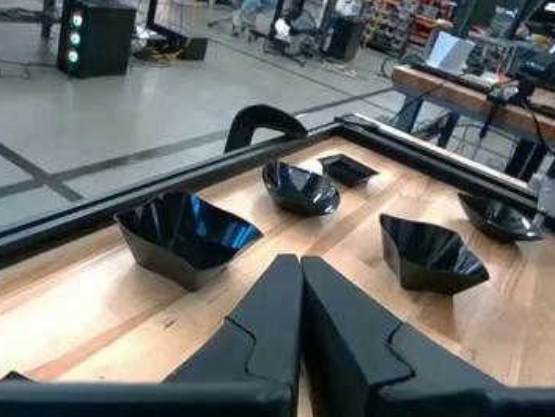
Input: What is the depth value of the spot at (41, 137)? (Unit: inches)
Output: 96.6 inches
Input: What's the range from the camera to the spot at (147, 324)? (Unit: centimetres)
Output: 32.3 centimetres
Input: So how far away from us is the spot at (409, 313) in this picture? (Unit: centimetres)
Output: 42.1 centimetres
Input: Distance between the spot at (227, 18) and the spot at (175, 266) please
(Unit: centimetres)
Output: 557.8 centimetres
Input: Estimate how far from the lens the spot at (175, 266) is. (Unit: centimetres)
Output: 35.2 centimetres
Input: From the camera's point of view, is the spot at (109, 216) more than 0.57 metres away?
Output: no
